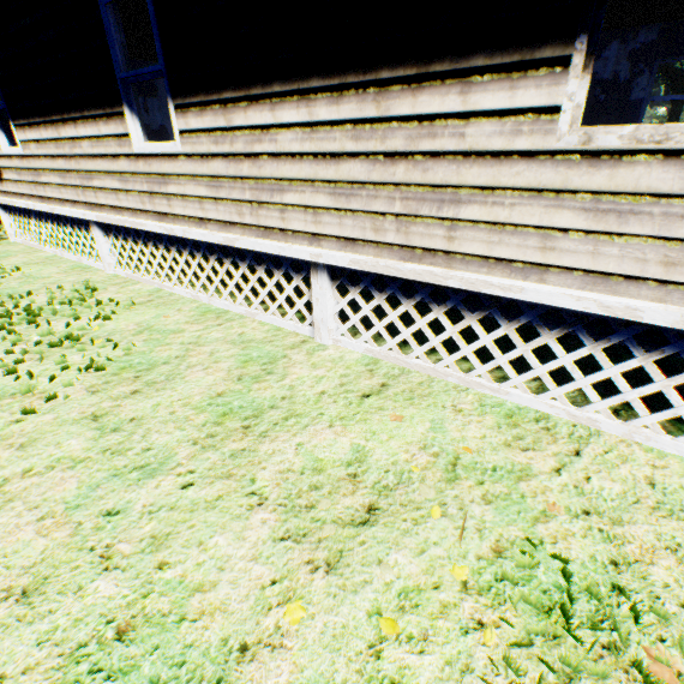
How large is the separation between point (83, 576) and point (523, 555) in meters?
2.38

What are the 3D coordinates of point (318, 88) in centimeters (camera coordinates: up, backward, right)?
(211, -320, -19)

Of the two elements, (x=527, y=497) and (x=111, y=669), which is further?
(x=527, y=497)

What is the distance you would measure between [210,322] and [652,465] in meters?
4.62

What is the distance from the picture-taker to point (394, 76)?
2.81 m

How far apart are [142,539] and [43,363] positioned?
2920 millimetres

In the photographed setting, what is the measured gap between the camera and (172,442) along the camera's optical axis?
2969mm

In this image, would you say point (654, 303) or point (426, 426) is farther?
point (426, 426)

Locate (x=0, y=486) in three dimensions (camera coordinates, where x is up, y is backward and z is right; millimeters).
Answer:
(-987, -2613, -2327)

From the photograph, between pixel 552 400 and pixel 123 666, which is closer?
pixel 123 666

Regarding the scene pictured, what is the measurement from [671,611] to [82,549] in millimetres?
3086

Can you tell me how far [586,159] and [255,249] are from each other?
311 centimetres

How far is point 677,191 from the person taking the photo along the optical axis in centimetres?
217

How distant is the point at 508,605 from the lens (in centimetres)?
188

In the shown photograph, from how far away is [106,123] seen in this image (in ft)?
17.1

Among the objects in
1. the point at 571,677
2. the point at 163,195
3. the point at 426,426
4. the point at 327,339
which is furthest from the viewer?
the point at 163,195

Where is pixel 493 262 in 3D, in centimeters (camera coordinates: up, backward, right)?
(60, -291, 115)

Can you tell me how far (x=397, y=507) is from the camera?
7.88ft

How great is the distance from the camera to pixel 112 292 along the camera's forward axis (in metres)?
6.09

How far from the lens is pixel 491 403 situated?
3.31 metres

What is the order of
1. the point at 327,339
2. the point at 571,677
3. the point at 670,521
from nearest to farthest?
the point at 571,677
the point at 670,521
the point at 327,339

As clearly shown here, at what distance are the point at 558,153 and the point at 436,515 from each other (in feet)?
7.80

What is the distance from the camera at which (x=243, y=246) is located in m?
4.36
